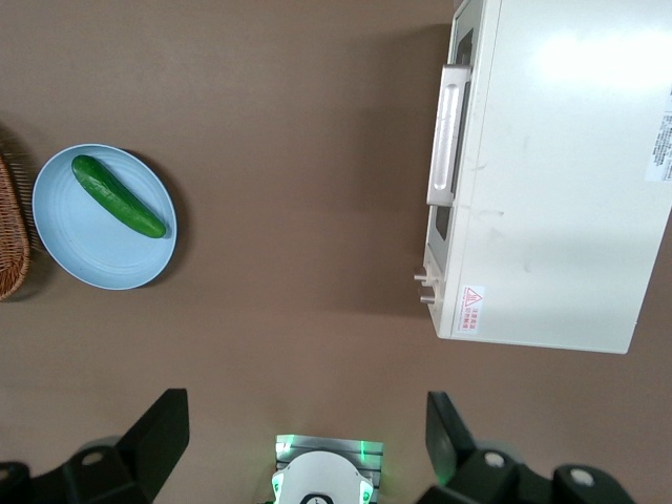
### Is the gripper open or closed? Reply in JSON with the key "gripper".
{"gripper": "open"}

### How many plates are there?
There is one plate.

### Who's closer to the camera, the spot at (135, 38) or the spot at (148, 345)?
The spot at (135, 38).

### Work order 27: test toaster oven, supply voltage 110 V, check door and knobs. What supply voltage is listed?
110 V

### Need the farther of the spot at (350, 105) and the spot @ (448, 138) from the camera.
The spot at (350, 105).

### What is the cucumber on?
The cucumber is on a light blue plate.

### Any idea how far the spot @ (448, 138) is from the spot at (350, 105), in cm?
About 22.0 centimeters.

### What's the distance from my viewpoint to the spot at (286, 306), in cm?
About 66.5 centimeters.

